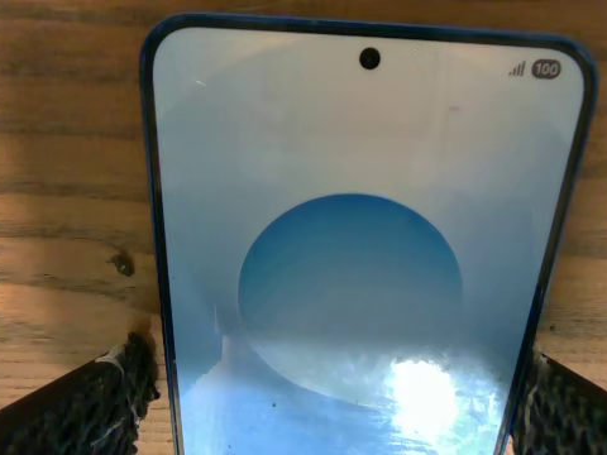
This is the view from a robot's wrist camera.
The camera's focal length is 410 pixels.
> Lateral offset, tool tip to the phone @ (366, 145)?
0.007 m right
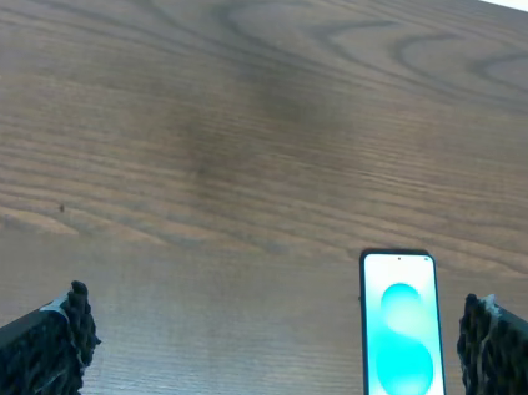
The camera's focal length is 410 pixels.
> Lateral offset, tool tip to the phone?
0.110 m right
